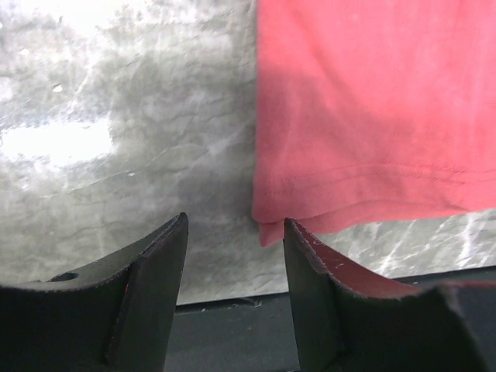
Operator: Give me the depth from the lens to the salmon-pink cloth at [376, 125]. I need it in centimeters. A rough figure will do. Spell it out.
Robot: Sixteen centimetres
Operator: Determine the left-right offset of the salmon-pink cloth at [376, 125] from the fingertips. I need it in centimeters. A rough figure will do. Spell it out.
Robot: Right by seven centimetres
